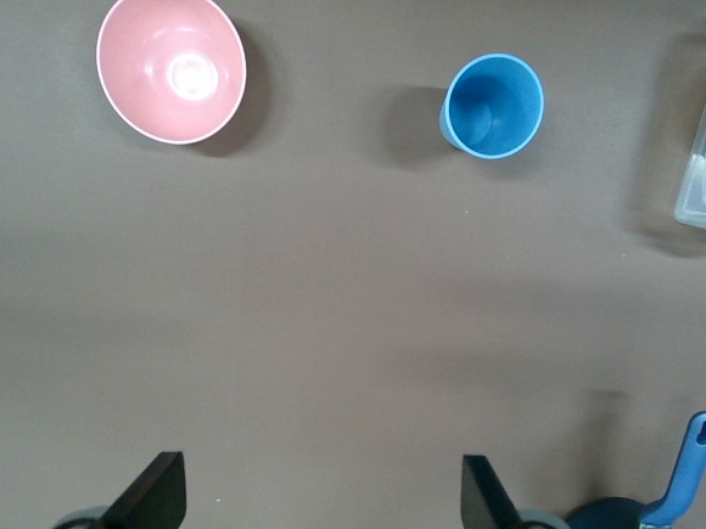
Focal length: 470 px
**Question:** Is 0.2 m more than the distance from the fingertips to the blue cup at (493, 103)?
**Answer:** no

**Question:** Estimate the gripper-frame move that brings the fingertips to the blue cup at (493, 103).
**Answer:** right by 0.151 m, up by 0.216 m, forward by 0.342 m

